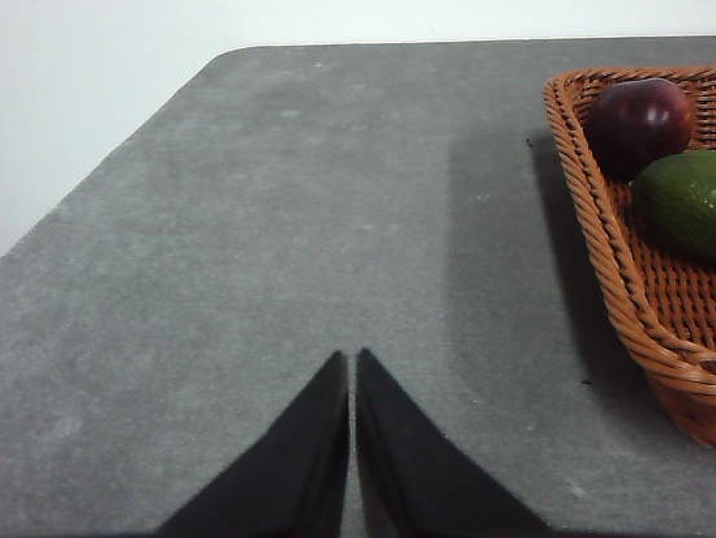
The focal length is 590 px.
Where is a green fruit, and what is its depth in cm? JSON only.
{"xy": [698, 197], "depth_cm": 28.7}
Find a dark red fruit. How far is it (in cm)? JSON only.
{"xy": [639, 119], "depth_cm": 35.4}
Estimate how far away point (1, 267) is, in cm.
36.3
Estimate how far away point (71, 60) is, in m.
0.765
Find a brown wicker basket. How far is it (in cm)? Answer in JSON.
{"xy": [686, 316], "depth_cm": 27.6}
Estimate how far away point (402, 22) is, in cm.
69.5
